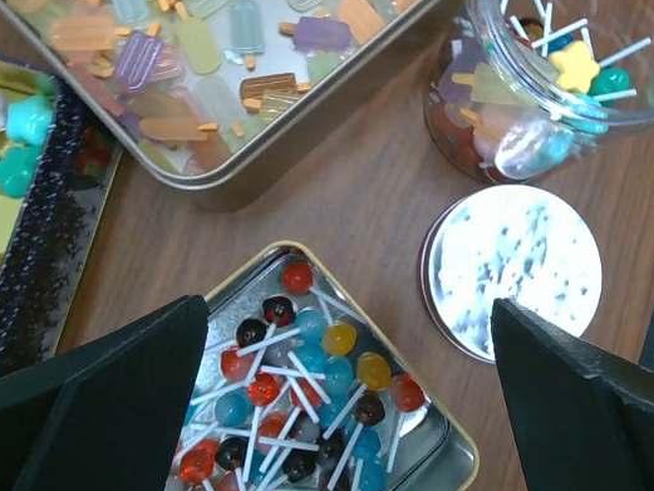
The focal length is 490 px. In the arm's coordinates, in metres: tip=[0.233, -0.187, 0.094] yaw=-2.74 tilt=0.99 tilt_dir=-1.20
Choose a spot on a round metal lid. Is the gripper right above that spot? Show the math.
Round metal lid: at (514, 242)
Where the gripper would land: (347, 307)
Offset right in the picture ≈ 0.077 m
Offset up in the picture ≈ 0.030 m
Picture right, in the arm's axes = (cos(yaw), sin(yaw)) = (cos(-2.74), sin(-2.74)) = (-0.920, -0.391)
Picture up, in the arm's axes = (-sin(yaw), cos(yaw)) = (0.391, -0.920)
Move = offset right * picture right + offset up * picture up = 0.077 * (-0.920, -0.391) + 0.030 * (0.391, -0.920) = (-0.059, -0.058) m
Target = tip + move = (0.233, -0.187) + (-0.059, -0.058) = (0.174, -0.245) m
Distance to move = sqrt((-0.059)^2 + (-0.058)^2) = 0.083 m
Lined up (within 0.02 m)? 0.083 >= 0.02, so no
